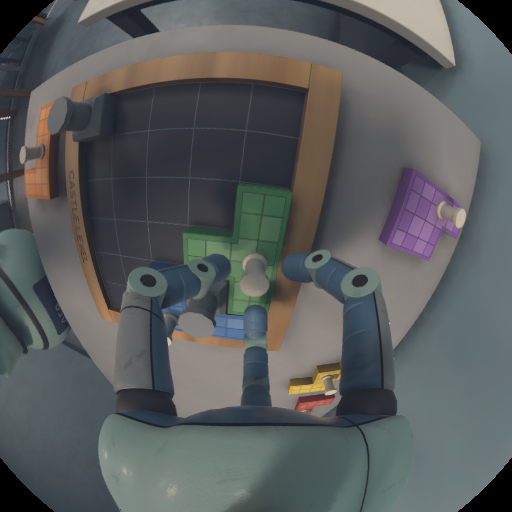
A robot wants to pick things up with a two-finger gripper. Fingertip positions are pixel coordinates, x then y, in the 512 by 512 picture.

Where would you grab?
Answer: [[439, 229], [450, 192]]

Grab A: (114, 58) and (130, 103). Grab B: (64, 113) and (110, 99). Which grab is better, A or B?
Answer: B

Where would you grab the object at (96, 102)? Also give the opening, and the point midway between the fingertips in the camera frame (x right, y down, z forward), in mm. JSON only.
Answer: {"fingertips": [[80, 146], [90, 88]], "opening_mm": 52, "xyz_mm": [-141, -115, 87]}

